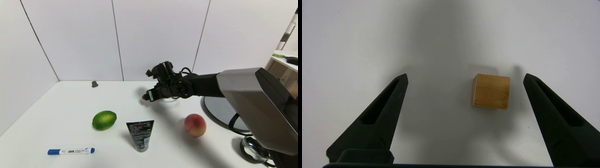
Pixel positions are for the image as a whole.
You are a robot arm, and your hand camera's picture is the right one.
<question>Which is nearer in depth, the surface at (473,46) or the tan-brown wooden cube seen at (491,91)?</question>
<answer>the tan-brown wooden cube seen at (491,91)</answer>
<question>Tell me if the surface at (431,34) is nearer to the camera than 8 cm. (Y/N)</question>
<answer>N</answer>
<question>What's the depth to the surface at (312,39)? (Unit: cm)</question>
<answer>15.4 cm</answer>
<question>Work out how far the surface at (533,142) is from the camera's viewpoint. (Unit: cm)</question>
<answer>14.7 cm</answer>
